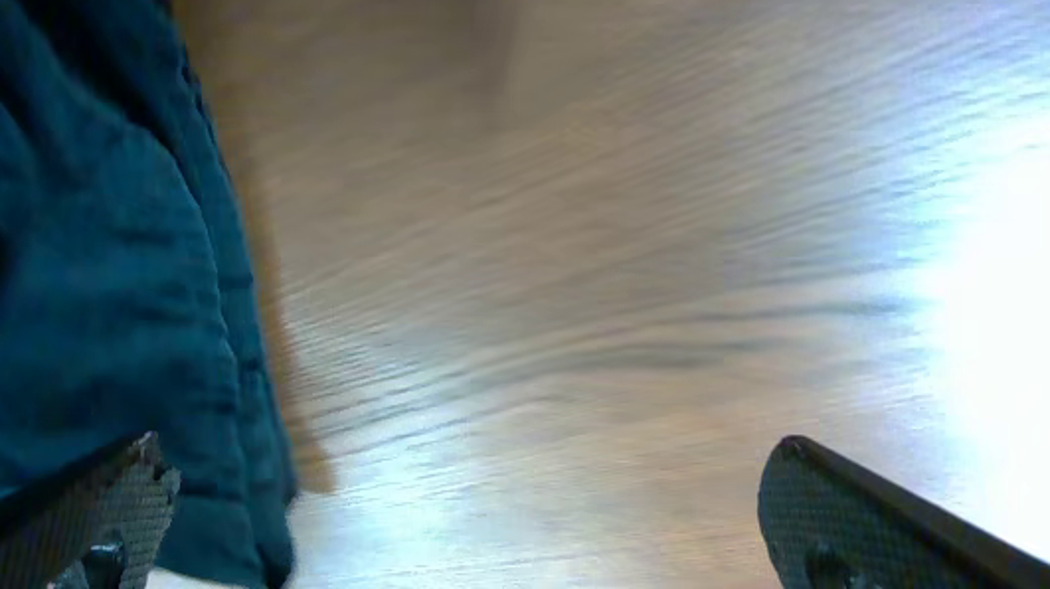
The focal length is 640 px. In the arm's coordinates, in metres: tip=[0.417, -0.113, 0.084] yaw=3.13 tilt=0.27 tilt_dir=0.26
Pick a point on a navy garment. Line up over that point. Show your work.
Navy garment: pixel (50, 325)
Where the gripper would land: (553, 202)
Gap right in the image: about -0.191 m
Gap up in the image: about -0.076 m
Image right, in the arm's axes = (cos(yaw), sin(yaw)) = (cos(3.13), sin(3.13)) = (-1.000, 0.012)
Image up, in the arm's axes = (-sin(yaw), cos(yaw)) = (-0.012, -1.000)
Move = gap right * image right + gap up * image up = -0.191 * (-1.000, 0.012) + (-0.076) * (-0.012, -1.000) = (0.192, 0.074) m
Target = tip + move = (0.417, -0.113) + (0.192, 0.074) = (0.609, -0.039) m
Distance to move = sqrt(0.192^2 + 0.074^2) = 0.206 m
Lined up before moving (within 0.02 m)? 0.206 >= 0.02, so no
